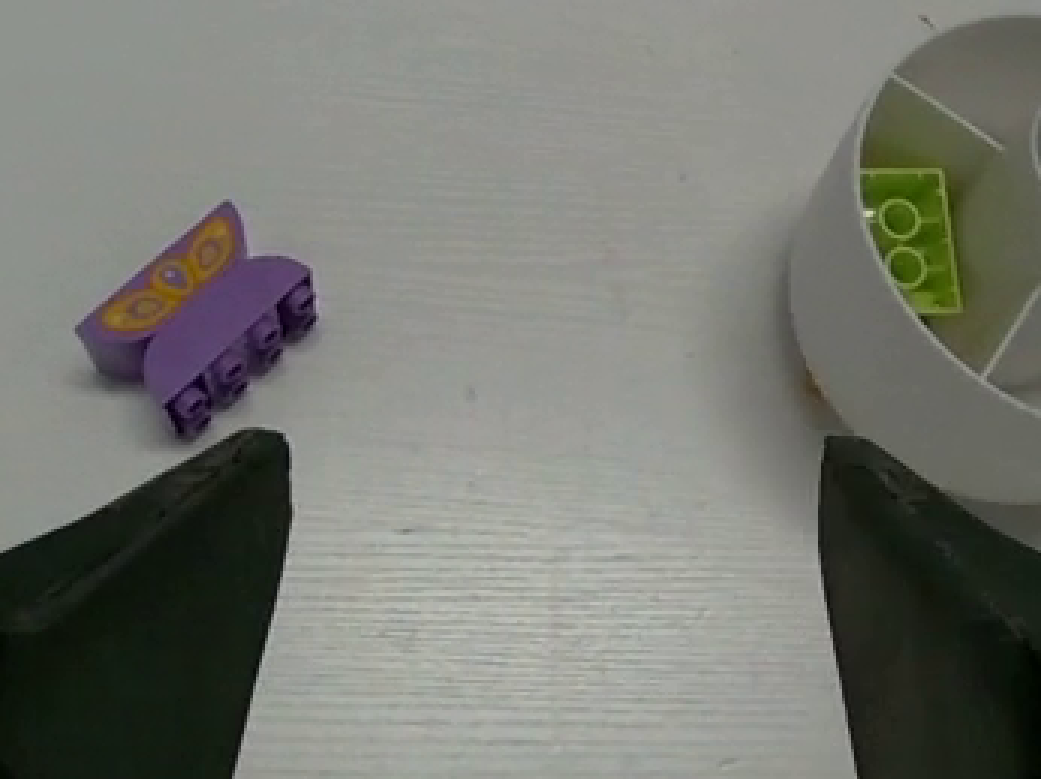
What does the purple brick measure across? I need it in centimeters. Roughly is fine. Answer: 6 cm
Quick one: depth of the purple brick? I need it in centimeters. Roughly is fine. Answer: 37 cm
